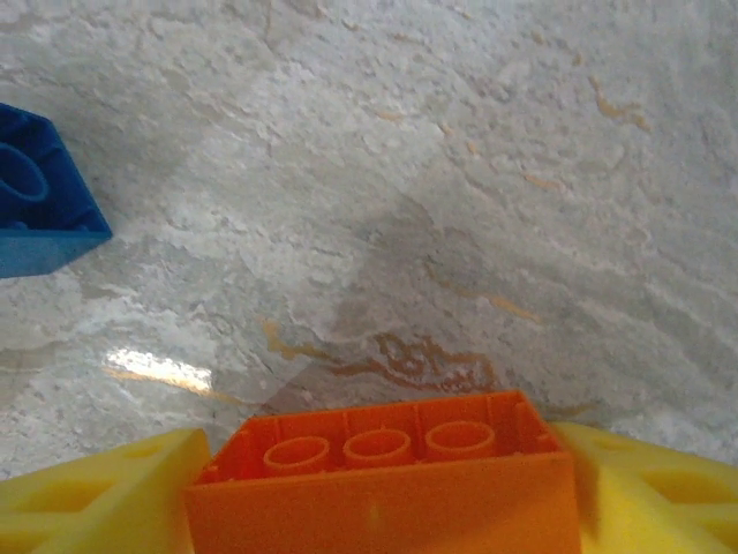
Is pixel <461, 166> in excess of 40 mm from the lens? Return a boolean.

True

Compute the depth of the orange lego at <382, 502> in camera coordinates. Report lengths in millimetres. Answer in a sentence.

The orange lego at <382, 502> appears at a camera distance of 70 mm.

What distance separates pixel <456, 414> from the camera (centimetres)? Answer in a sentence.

The distance from the camera to pixel <456, 414> is 9.4 cm.

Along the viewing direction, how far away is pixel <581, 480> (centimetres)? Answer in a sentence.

From where the picture was taken, pixel <581, 480> is about 7.7 cm away.

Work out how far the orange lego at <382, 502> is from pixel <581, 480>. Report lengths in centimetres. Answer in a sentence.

A straight line from the orange lego at <382, 502> to pixel <581, 480> would be 3.5 cm long.

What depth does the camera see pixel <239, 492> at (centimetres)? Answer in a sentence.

From the lens, pixel <239, 492> is about 7.1 cm away.

